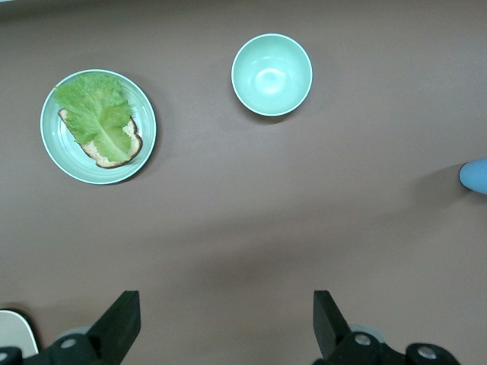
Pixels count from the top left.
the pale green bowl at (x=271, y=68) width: 13.4cm
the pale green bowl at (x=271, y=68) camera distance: 52.6cm
